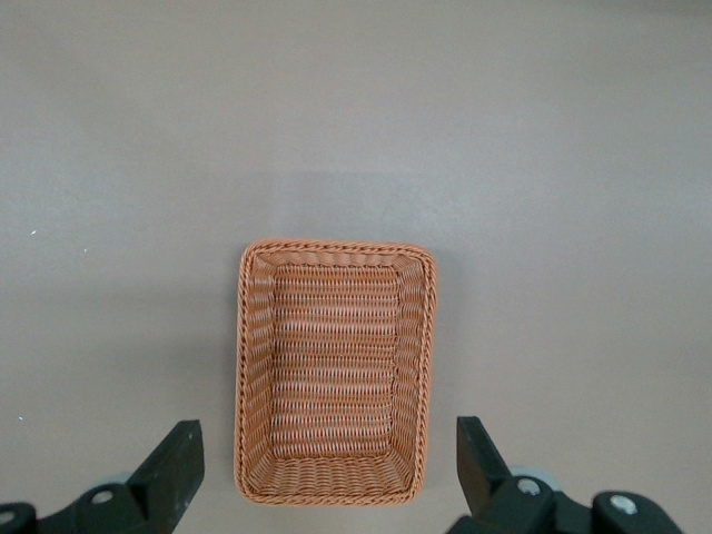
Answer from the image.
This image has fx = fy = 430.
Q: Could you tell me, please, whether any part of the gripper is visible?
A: Yes, at the bottom edge.
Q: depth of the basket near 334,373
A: 24 inches
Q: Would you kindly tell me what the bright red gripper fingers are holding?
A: The fingers are black, and hold nothing.
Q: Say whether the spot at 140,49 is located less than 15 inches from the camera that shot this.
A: no
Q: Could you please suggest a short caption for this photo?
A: Robot's view of the work surface
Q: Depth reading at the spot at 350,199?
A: 23 inches
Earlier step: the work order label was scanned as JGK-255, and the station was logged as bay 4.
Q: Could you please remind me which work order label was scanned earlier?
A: The work order label scanned earlier was JGK-255.
